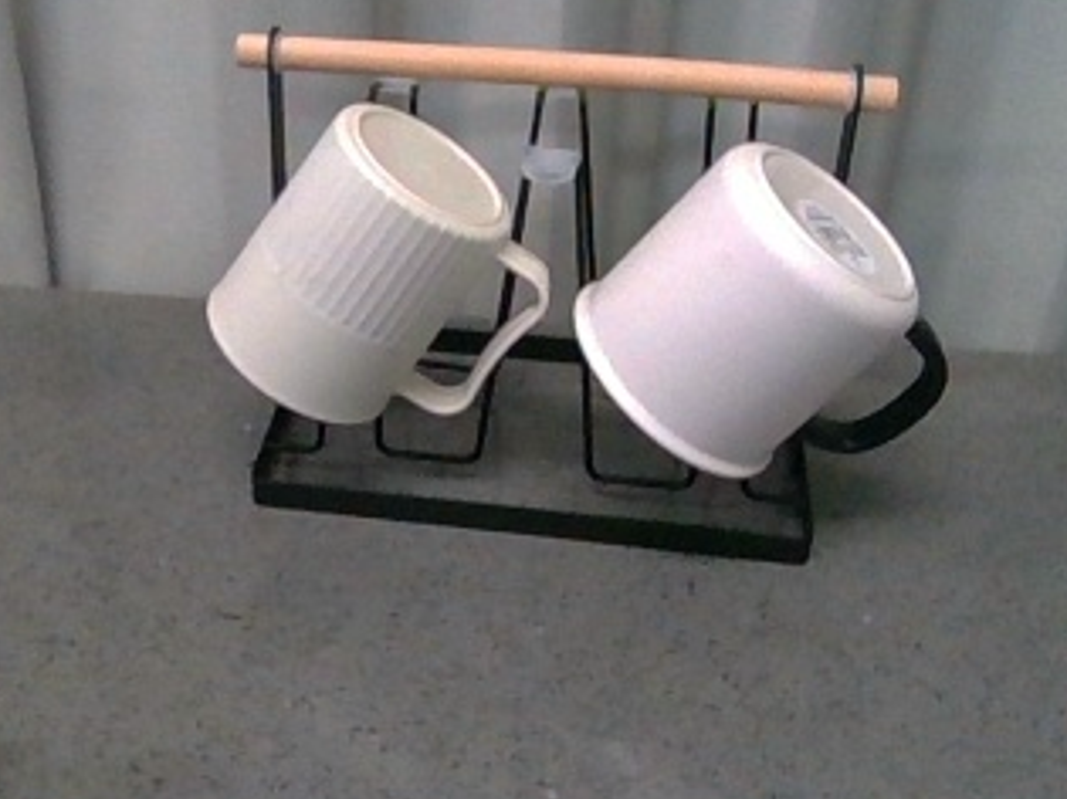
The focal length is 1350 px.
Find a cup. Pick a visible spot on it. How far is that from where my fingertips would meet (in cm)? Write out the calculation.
Where the fingertips would meet: at (494, 620), depth ≈ 10.0 cm
Cup: at (381, 231), depth ≈ 47.1 cm
Forward = object depth - fingertip depth = 47.1 - 10.0 = 37.1 cm
Right of the fingertips ≈ -1.0 cm
Down from the fingertips ≈ -5.2 cm
Distance = √(forward² + right² + down²) = √(37.1² + (-1.0)² + (-5.2)²) = 37.5 cm
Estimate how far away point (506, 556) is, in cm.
53.3
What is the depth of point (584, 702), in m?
0.47
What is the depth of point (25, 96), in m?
0.67
